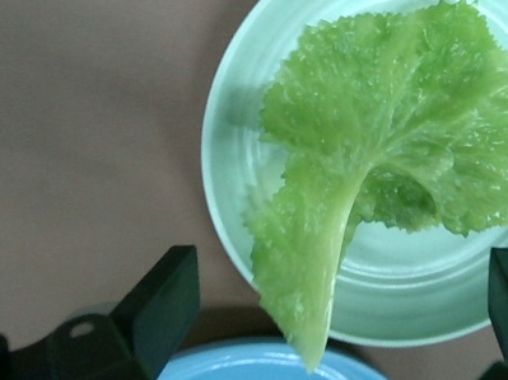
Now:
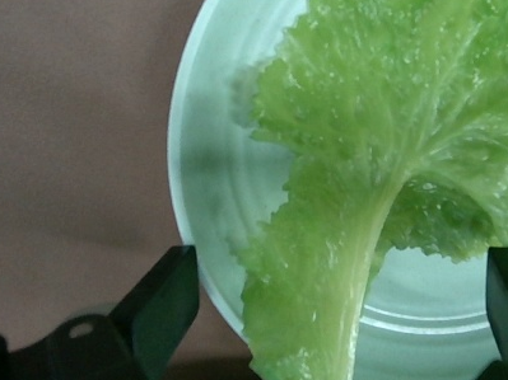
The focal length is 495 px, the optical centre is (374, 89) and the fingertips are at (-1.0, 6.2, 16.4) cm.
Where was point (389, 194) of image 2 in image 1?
[357, 180]
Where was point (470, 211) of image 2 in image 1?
[418, 193]
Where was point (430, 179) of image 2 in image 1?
[388, 169]
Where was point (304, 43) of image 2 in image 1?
[296, 71]
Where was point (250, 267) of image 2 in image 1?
[257, 235]
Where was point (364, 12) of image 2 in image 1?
[339, 48]
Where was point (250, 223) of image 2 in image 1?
[258, 201]
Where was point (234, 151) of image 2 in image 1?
[248, 150]
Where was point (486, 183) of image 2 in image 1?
[427, 171]
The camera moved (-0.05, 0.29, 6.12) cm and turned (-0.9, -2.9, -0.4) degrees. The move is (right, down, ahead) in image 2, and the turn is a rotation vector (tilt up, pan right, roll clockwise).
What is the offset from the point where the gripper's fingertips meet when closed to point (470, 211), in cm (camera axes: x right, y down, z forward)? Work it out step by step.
Match in image 1: (418, 193)
Lens distortion: small
Without the rotation = (418, 193) rotated by (0.9, 2.9, 0.4) degrees = (443, 186)
Parallax in x = 443 − 470 = -27 px
Pixels from centre = 443 − 374 = 69 px
Depth = (focal length × move right − pixels from centre × move ahead) / parallax = (495 × (-0.05) − 69 × 6.12) / (-27) = (-24.75 − 422.28) / (-27) = -447.03 / (-27) = 16.6 cm
Right of the camera = (x − centre x) × depth / focal length = (470 − 374) × 16.6 / 495 = 3.2 cm
Down from the camera = (y − centre y) × depth / focal length = (211 − 89) × 16.6 / 495 = 4.1 cm
From the fingertips = (right, down, depth) − fingertips = (3.2, 4.1, 16.6) − (-1.0, 6.2, 16.4) = (4.2, -2.1, 0.2) cm
Is that point where the fingertips would close? no
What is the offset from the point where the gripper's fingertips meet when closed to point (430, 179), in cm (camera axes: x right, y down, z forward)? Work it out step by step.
Match in image 1: (388, 169)
Lens distortion: small
Without the rotation = (388, 169) rotated by (0.9, 2.9, 0.4) degrees = (413, 161)
Parallax in y = 161 − 179 = -18 px
Pixels from centre = 161 − 89 = 72 px
Depth = (focal length × move down − pixels from centre × move ahead) / parallax = (495 × 0.29 − 72 × 6.12) / (-18) = (143.55 − 440.64) / (-18) = -297.09 / (-18) = 16.5 cm
Right of the camera = (x − centre x) × depth / focal length = (430 − 374) × 16.5 / 495 = 1.9 cm
Down from the camera = (y − centre y) × depth / focal length = (179 − 89) × 16.5 / 495 = 3.0 cm
From the fingertips = (right, down, depth) − fingertips = (1.9, 3.0, 16.5) − (-1.0, 6.2, 16.4) = (2.9, -3.2, 0.1) cm
Is that point where the fingertips would close? no
